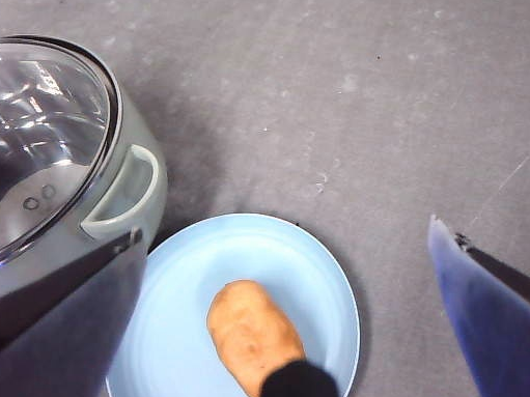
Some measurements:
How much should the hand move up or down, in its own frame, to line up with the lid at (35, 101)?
4.2 cm down.
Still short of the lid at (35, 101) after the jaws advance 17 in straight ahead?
Nope.
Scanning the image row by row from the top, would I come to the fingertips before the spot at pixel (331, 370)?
Yep.
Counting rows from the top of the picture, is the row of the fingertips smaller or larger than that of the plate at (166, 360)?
Smaller.
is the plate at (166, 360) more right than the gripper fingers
Nope.
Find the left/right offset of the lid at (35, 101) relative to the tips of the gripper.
23.6 cm to the left.
